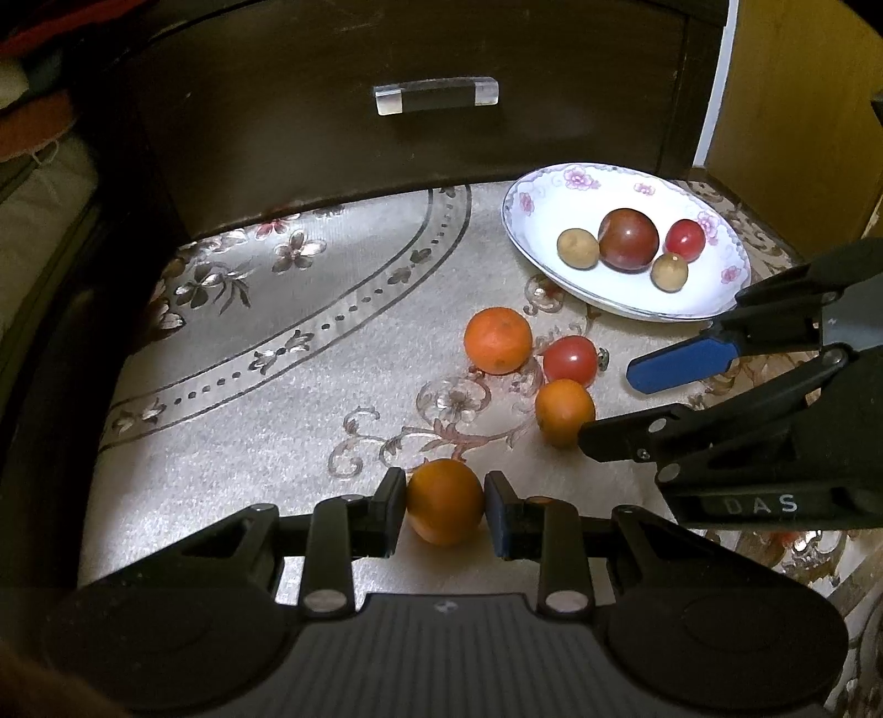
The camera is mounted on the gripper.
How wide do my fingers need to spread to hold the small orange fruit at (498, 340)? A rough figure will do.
0.04 m
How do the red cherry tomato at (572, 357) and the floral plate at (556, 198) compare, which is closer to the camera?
the red cherry tomato
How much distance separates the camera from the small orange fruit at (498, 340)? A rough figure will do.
0.20 m
